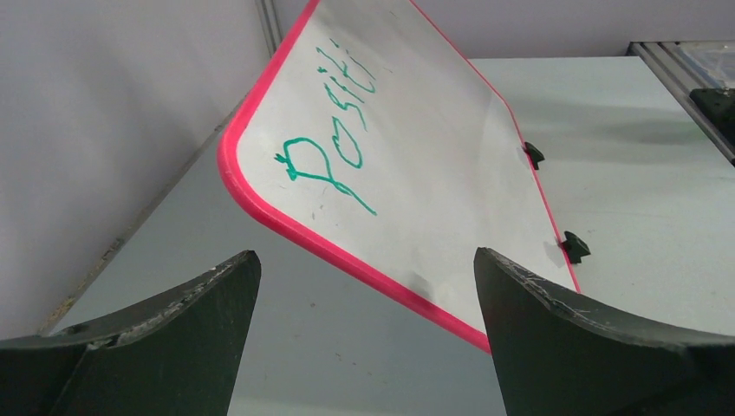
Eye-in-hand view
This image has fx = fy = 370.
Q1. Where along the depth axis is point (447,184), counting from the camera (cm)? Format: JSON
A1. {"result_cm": 24.4}

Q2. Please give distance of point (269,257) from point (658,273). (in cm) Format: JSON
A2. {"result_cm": 38.1}

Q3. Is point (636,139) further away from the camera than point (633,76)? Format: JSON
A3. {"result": false}

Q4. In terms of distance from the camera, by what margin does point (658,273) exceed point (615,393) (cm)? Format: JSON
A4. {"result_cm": 28.1}

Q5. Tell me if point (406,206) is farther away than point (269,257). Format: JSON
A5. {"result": false}

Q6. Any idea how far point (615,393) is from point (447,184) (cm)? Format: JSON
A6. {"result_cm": 18.6}

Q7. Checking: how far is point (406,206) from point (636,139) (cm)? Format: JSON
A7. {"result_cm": 46.3}

